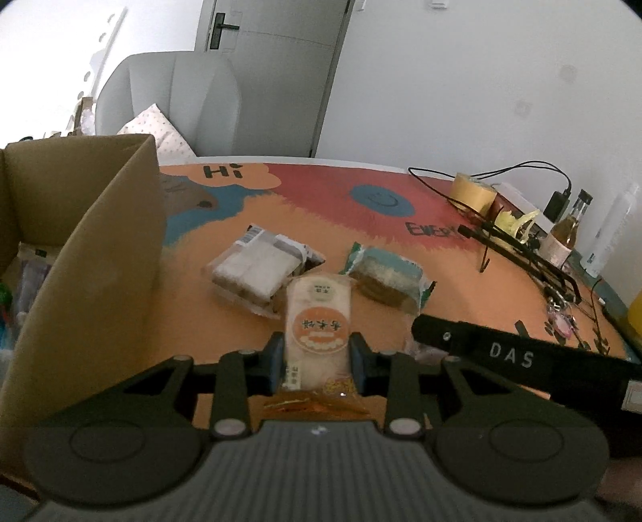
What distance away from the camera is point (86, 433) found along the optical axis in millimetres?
45

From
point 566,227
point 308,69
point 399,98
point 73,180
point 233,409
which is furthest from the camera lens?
point 308,69

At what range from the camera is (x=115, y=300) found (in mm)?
115

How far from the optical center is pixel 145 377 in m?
0.08

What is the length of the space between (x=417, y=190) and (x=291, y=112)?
1563mm

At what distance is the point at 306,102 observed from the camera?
1.72 metres

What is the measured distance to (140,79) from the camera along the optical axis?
67.0 cm

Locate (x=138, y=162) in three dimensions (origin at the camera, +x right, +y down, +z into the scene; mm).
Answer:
(-102, -61, 140)

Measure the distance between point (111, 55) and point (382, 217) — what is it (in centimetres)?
176.1

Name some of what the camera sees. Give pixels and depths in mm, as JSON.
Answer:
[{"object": "orange round label", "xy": [319, 321], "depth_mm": 144}, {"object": "tape roll", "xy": [472, 193], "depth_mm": 433}, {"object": "teal-green wrapped cake", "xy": [387, 277], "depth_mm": 236}, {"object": "black bar marked DAS", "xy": [514, 353], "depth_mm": 93}, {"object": "cardboard box", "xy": [100, 281], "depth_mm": 101}, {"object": "white wrapped cake", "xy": [257, 269], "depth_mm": 205}]

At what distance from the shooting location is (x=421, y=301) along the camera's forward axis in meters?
0.24

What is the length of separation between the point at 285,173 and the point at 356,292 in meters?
0.23

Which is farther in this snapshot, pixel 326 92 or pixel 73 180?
pixel 326 92

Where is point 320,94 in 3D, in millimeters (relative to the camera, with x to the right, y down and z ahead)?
(23, -1129, 1708)

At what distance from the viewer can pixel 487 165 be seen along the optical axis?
806 mm

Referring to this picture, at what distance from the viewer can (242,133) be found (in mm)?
1715

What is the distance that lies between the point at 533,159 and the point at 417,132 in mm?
539

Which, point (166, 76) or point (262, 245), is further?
point (166, 76)
